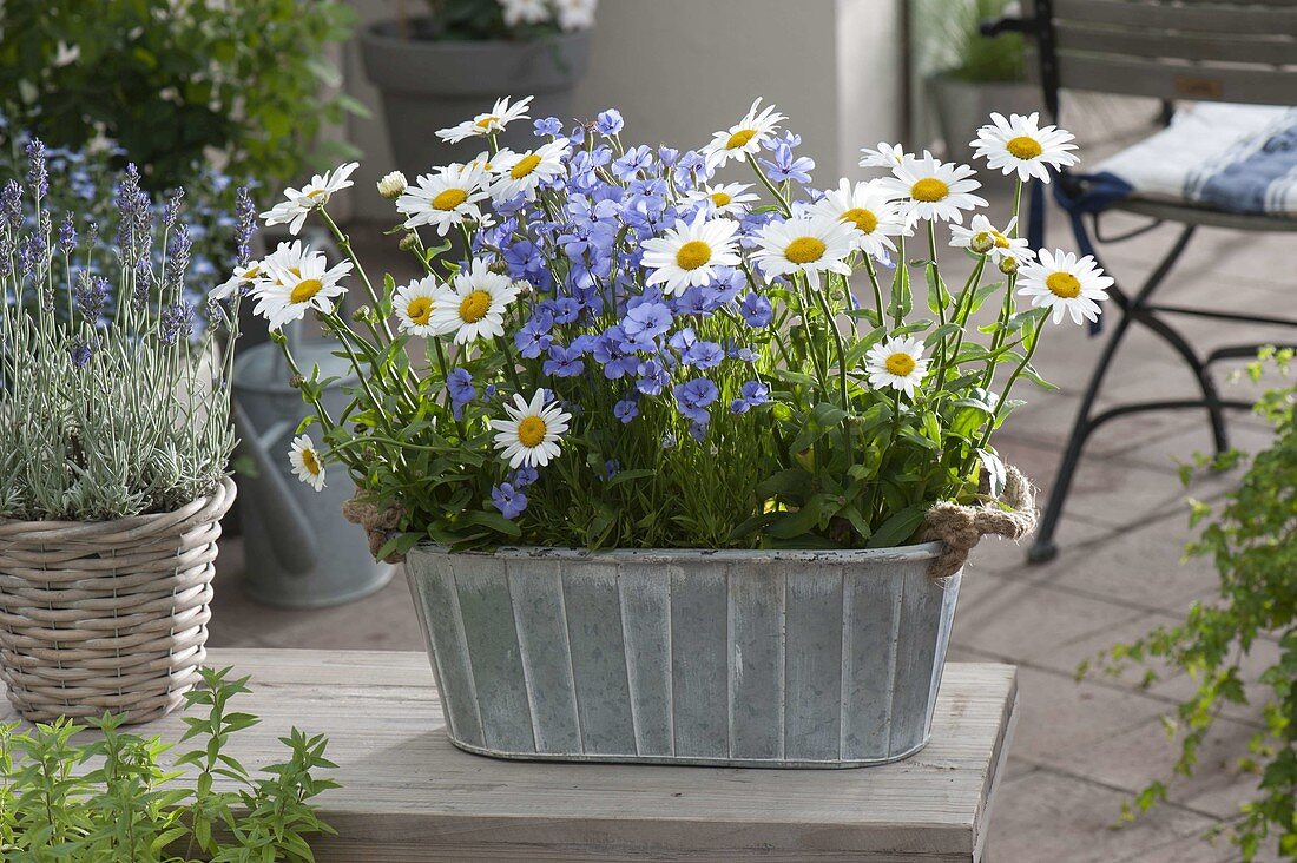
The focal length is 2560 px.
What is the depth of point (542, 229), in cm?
170.6
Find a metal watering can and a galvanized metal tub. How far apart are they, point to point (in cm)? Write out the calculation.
Metal watering can: pixel (285, 504), depth ≈ 301.7 cm
Galvanized metal tub: pixel (685, 652), depth ≈ 173.6 cm
Difference in the image plane ≈ 45.7 cm
Depth difference = 301.7 − 173.6 = 128.1 cm
Distance = √(difference in the image plane² + depth difference²) = √(45.7² + 128.1²) = 136.0 cm
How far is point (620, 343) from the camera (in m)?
1.665
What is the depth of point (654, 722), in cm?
176.2
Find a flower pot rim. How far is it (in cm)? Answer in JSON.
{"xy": [703, 553], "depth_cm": 171.4}
